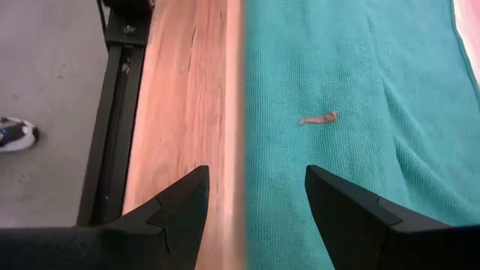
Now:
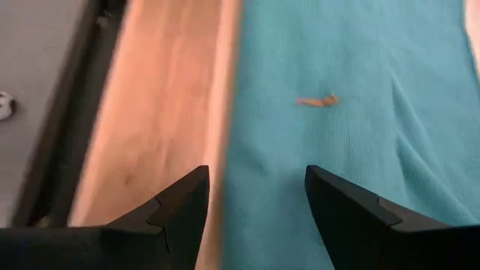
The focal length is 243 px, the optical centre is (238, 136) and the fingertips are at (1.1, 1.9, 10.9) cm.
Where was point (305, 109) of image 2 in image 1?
[308, 126]
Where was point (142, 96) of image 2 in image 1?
[166, 129]
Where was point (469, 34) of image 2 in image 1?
[461, 35]
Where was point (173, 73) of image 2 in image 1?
[190, 107]
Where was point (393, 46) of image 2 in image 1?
[386, 54]
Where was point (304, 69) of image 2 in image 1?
[303, 93]
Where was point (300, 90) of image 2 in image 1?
[302, 111]
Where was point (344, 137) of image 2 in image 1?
[346, 148]
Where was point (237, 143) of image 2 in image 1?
[251, 164]
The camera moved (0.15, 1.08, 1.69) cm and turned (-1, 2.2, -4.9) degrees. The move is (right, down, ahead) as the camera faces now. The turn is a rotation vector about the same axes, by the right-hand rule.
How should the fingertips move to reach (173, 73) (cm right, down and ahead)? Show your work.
Same point in image 1: (190, 107)
Lens distortion: small
Corrected for the turn = (190, 107) rotated by (1, -2.2, 4.9) degrees = (183, 98)
Shift in y = 98 − 73 = 25 px
Pixels from centre = 98 − 136 = -38 px
Depth = (focal length × move down − pixels from centre × move ahead) / shift = (243 × 1.08 − (-38) × 1.69) / 25 = (262.44 − (-64.22)) / 25 = 326.66 / 25 = 13.1 cm
Right of the camera = (x − centre x) × depth / focal length = (173 − 238) × 13.1 / 243 = -3.5 cm
Down from the camera = (y − centre y) × depth / focal length = (73 − 136) × 13.1 / 243 = -3.4 cm
From the fingertips = (right, down, depth) − fingertips = (-3.5, -3.4, 13.1) − (1.1, 1.9, 10.9) = (-4.6, -5.3, 2.2) cm
Is that point where the fingertips would close? no
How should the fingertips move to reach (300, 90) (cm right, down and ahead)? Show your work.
Same point in image 1: (302, 111)
Lens distortion: small
Corrected for the turn = (302, 111) rotated by (1, -2.2, 4.9) degrees = (294, 112)
Shift in y = 112 − 90 = 22 px
Pixels from centre = 112 − 136 = -24 px
Depth = (focal length × move down − pixels from centre × move ahead) / shift = (243 × 1.08 − (-24) × 1.69) / 22 = (262.44 − (-40.56)) / 22 = 303 / 22 = 13.8 cm
Right of the camera = (x − centre x) × depth / focal length = (300 − 238) × 13.8 / 243 = 3.5 cm
Down from the camera = (y − centre y) × depth / focal length = (90 − 136) × 13.8 / 243 = -2.6 cm
From the fingertips = (right, down, depth) − fingertips = (3.5, -2.6, 13.8) − (1.1, 1.9, 10.9) = (2.4, -4.5, 2.9) cm
Is that point where the fingertips would close? no
